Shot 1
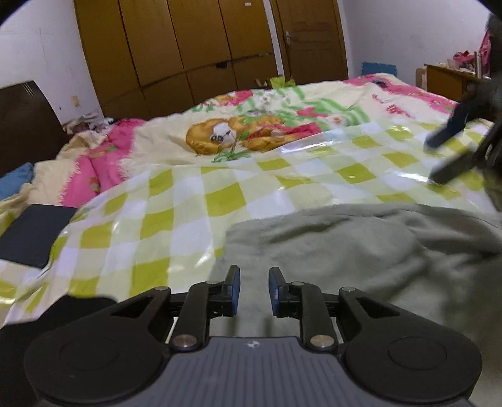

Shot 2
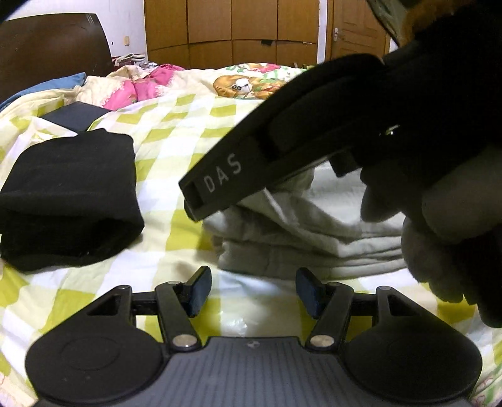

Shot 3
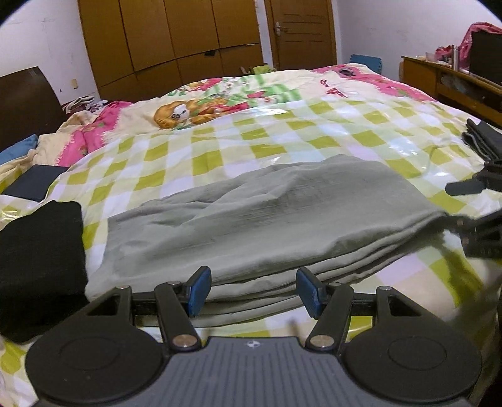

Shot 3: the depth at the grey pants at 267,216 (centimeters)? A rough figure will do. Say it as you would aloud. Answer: twenty-four centimetres
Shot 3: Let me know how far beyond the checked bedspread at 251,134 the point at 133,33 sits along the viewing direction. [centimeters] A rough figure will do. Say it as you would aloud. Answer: ninety-three centimetres
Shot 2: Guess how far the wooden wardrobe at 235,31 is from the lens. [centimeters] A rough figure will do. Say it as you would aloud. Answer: one hundred sixty-five centimetres
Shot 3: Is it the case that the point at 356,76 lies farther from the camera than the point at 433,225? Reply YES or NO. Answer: YES
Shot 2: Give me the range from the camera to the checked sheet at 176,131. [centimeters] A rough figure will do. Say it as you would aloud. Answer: thirty-eight centimetres
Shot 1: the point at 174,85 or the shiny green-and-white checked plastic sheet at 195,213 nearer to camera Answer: the shiny green-and-white checked plastic sheet at 195,213
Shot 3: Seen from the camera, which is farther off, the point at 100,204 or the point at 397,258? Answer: the point at 100,204
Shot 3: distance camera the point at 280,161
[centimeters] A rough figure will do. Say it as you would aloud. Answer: thirty-seven centimetres
